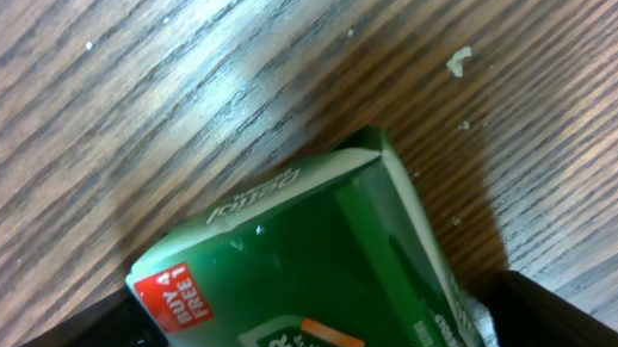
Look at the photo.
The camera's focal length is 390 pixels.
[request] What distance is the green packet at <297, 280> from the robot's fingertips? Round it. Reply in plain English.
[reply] Measured at the fingertips, my distance to the green packet at <297, 280> is 3 cm.
